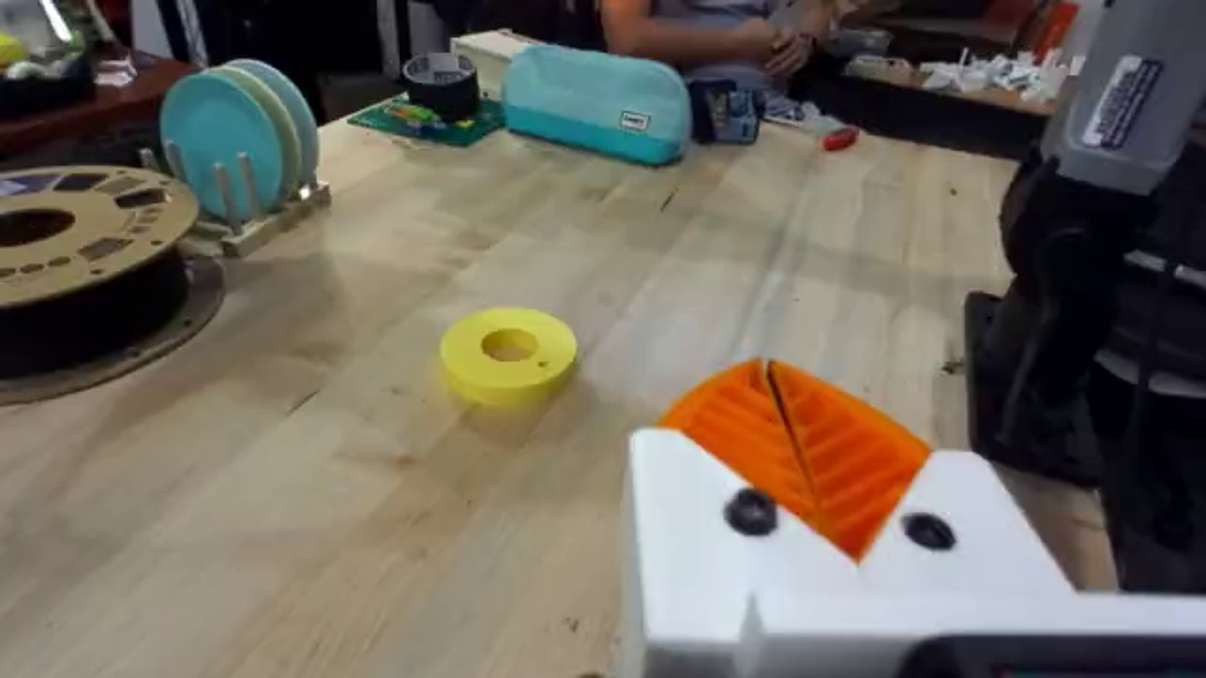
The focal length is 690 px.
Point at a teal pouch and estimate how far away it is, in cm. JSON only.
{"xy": [600, 102], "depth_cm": 76.4}
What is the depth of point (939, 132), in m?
0.93
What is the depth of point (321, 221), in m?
0.61
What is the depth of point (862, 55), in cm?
125.1
